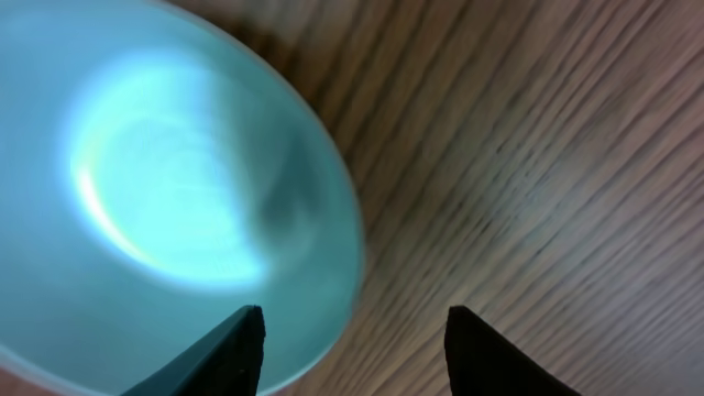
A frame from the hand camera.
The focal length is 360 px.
Compute the lateral displacement of the large bowl at <179, 210> from the center of the fingertips. I need it in centimetres. A rough figure will do. -> left: 6
how about the large bowl at <179, 210>, up or down from the gripper axis in the gripper cam? -> up
What is the remaining forward travel for the fingers to reach the large bowl at <179, 210> (centimetres)? A rough figure will do. Just the number. -> 5
